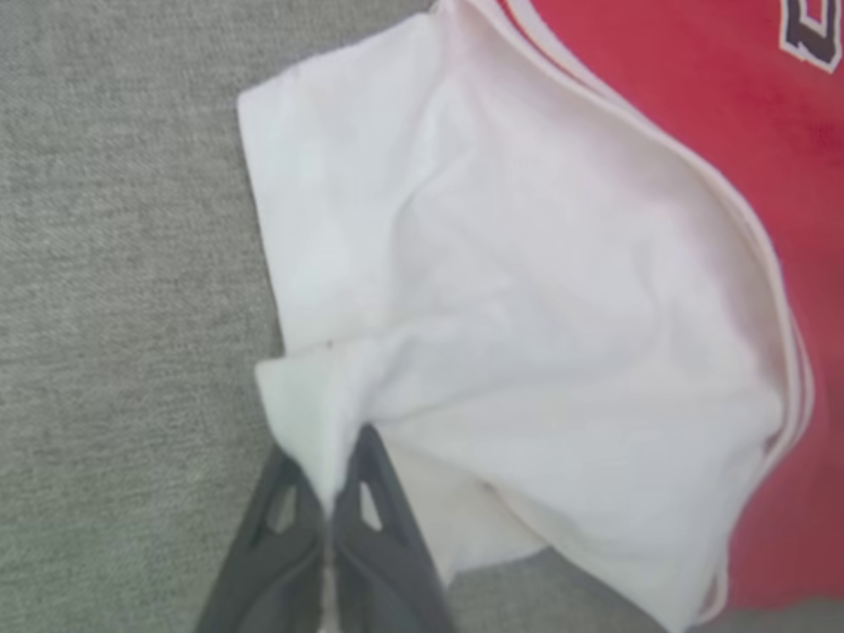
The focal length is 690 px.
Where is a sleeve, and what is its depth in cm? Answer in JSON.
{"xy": [528, 273], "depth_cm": 14.3}
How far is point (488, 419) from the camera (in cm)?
13.6
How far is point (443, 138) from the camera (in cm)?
14.7
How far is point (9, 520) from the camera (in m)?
0.121
